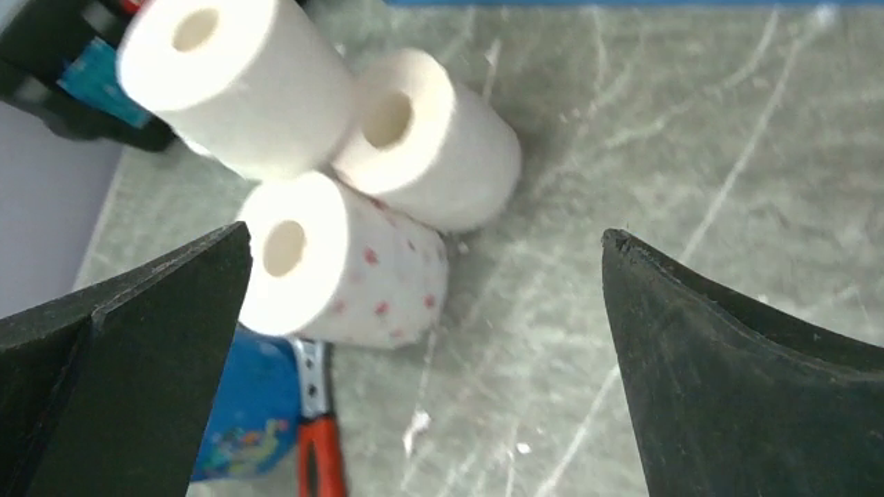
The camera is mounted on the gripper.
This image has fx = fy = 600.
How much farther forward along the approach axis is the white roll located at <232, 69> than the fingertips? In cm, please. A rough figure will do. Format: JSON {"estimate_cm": 17}
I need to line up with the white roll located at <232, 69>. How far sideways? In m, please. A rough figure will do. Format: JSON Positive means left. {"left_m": 0.11}
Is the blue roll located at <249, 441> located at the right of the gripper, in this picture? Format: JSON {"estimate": false}
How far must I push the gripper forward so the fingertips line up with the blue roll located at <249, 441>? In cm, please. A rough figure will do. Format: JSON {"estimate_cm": 4}
